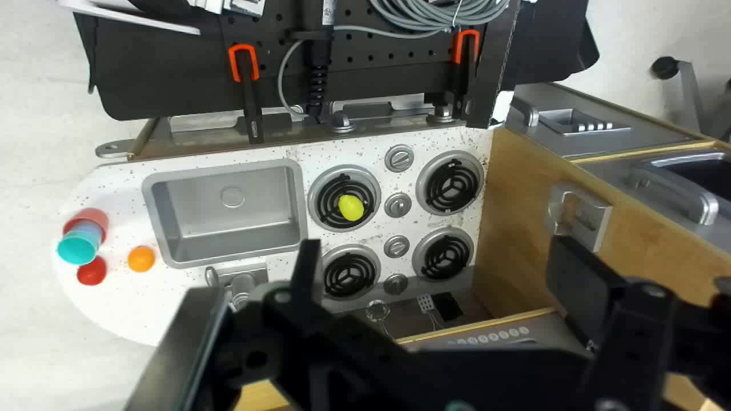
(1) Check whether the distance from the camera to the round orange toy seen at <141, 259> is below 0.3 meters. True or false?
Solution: False.
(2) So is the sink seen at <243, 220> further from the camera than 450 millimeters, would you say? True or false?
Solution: True.
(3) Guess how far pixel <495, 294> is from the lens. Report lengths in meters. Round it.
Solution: 0.85 meters.
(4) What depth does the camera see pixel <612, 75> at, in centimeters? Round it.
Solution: 141 centimeters.
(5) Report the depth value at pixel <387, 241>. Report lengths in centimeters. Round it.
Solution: 83 centimeters.
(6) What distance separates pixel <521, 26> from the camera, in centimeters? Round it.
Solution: 53 centimeters.
